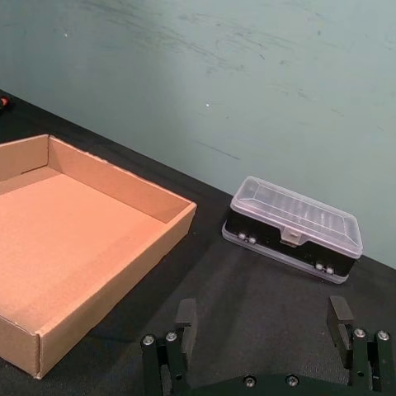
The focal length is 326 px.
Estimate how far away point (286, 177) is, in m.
0.726
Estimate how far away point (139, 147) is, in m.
0.831
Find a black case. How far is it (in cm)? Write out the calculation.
Location: (292, 227)
Endpoints: (229, 204), (360, 256)
Span in pixels = sqrt((360 - 229)^2 + (256 - 204)^2) = 141 px
Real span: about 15.4 cm
Depth = focal length * real span / span in pixels = 326 * 15.4 / 141 = 35.6 cm
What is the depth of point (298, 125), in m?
0.675
